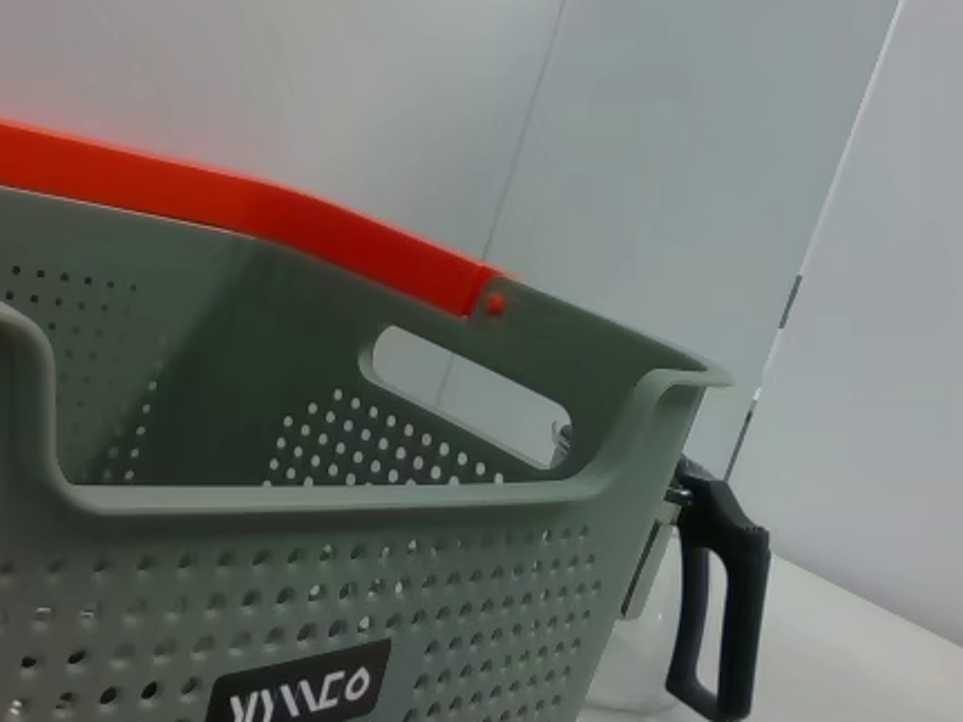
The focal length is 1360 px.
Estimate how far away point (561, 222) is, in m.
0.80
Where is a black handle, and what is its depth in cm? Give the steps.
Location: (713, 524)
Edges: (713, 720), (725, 483)
Size in the image = √((725 - 713)² + (720 - 483)²) = 237 px
Actual size ≈ 10.9 cm
Distance from the camera = focal length · actual size / size in the image = 1360 · 10.9 / 237 = 62.5 cm
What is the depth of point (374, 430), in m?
0.57
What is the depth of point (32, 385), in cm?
24.7
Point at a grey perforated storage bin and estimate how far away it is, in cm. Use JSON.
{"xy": [94, 441], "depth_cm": 57.1}
